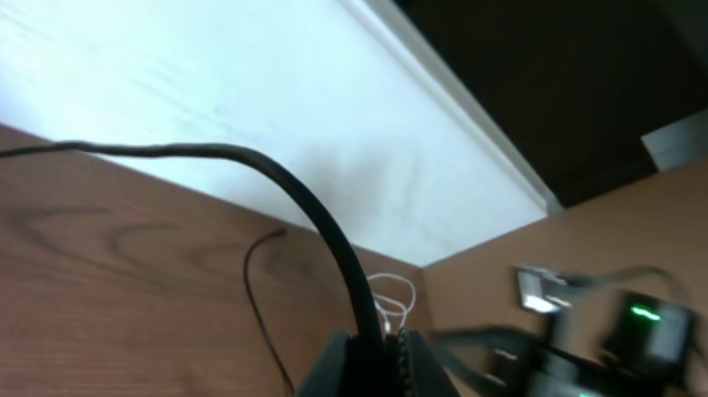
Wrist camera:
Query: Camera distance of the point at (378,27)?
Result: 43.9 cm.
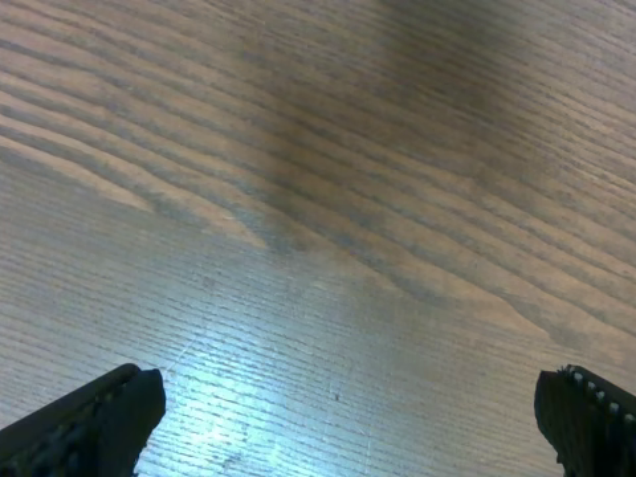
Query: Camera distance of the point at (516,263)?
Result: 22.6 cm.
